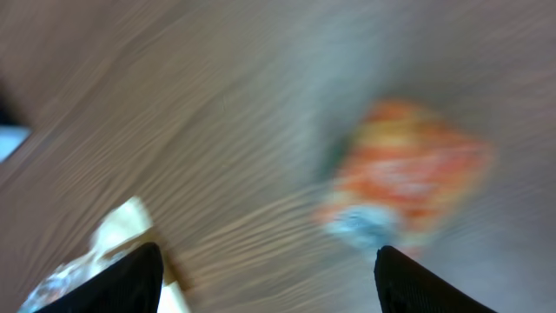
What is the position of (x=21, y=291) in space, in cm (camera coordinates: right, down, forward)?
(-41.9, 22.4, 46.1)

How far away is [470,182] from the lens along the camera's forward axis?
0.224m

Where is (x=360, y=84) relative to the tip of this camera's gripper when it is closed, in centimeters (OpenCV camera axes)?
(7.1, -9.3, 13.9)

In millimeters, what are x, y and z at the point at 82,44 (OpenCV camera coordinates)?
(-216, -124, 312)

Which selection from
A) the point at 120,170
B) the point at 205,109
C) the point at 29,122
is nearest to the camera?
the point at 205,109

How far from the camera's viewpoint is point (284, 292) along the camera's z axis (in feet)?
0.992

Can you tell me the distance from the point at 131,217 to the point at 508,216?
0.384 metres

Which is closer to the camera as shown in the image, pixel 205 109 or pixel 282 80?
pixel 282 80

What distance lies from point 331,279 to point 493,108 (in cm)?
20.5

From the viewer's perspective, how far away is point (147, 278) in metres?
0.078

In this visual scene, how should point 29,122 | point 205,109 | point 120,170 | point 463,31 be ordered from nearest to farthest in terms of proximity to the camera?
point 463,31
point 205,109
point 120,170
point 29,122

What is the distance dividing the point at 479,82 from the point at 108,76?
0.356m

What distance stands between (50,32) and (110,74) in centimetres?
9.4

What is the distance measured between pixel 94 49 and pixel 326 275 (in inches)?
13.66

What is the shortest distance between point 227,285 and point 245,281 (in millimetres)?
26

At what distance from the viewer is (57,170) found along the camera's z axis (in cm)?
37.1

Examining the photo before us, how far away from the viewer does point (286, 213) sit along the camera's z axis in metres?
0.281

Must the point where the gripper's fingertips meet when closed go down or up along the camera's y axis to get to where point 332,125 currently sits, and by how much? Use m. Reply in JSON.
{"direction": "up", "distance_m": 0.061}

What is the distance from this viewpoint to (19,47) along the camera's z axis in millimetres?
342

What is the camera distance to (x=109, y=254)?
37.1cm

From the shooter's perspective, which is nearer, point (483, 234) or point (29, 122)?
point (483, 234)

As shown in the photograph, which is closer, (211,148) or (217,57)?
(217,57)

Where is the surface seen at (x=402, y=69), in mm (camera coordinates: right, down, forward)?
(101, -68, 222)

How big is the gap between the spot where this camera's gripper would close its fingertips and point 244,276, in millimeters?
243

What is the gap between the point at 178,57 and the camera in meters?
0.280

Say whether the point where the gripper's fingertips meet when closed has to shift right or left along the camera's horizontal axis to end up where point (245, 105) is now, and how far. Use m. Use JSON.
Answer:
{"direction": "left", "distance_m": 0.028}

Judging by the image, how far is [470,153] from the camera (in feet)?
0.717
